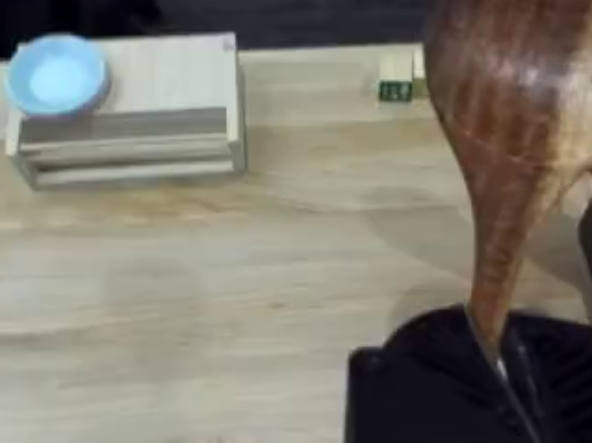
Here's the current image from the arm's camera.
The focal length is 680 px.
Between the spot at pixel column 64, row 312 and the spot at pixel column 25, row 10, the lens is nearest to the spot at pixel column 64, row 312.
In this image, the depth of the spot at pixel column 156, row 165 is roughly 59.3 cm.
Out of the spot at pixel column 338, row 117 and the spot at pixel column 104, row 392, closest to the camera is the spot at pixel column 104, row 392.
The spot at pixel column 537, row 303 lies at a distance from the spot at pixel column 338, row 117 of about 24.3 cm.
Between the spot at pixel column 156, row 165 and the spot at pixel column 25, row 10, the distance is 58.5 cm.
